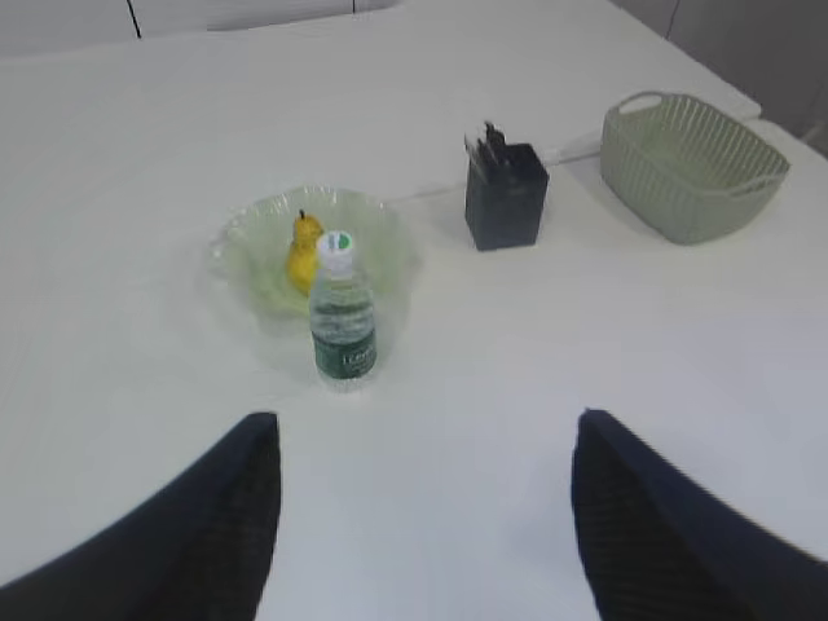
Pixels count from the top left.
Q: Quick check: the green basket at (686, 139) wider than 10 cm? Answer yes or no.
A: yes
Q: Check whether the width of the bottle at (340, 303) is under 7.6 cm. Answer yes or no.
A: yes
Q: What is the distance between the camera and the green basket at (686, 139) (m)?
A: 0.871 m
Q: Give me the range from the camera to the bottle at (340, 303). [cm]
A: 54.2 cm
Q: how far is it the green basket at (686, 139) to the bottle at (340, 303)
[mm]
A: 585 mm
